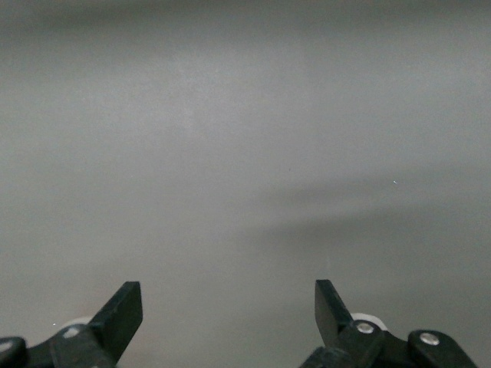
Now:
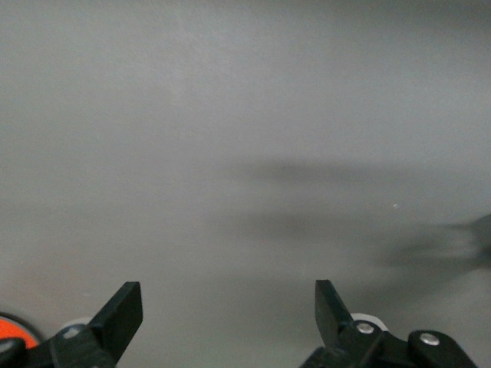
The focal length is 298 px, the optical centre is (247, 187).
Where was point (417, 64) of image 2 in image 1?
[380, 60]
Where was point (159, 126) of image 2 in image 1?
[180, 157]
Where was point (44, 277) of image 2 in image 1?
hidden
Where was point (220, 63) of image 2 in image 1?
[219, 95]
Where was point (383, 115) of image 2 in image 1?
[363, 106]
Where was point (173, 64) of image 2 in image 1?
[182, 105]
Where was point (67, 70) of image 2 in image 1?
[101, 128]
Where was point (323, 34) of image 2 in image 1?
[296, 55]
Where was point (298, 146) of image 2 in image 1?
[297, 148]
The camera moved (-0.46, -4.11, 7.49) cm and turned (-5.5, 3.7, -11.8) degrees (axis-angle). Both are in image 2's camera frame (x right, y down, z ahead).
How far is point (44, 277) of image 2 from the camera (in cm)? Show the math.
In image 1: hidden, so can't triangulate
Estimated depth ~ 51.2 cm
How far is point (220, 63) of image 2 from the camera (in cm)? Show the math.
In image 1: (219, 95)
Lens distortion: small
Without the rotation = (219, 95) rotated by (5.5, -3.7, 11.8) degrees = (222, 56)
Disparity in y = 56 - 63 = -7 px, too small to triangulate
Estimated depth ~ 41.7 cm
